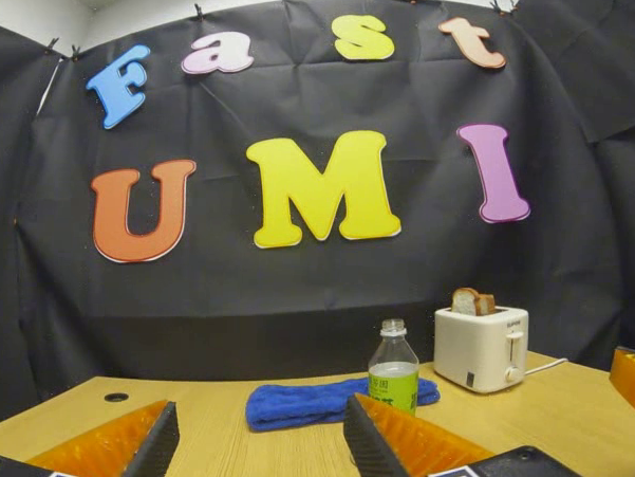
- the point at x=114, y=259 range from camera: 29 inches
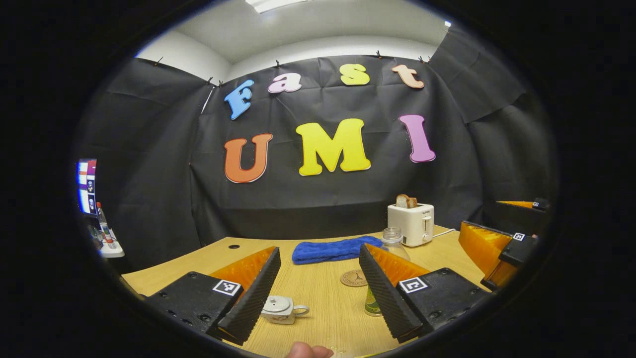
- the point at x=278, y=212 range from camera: 29 inches
